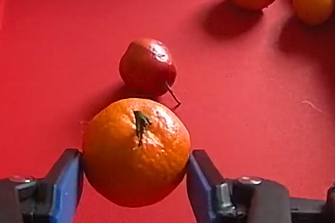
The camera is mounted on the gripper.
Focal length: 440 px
How wide is the orange located at (135,153) where the fingers would close on it? Answer in cm. Leave out the unit.
3.5
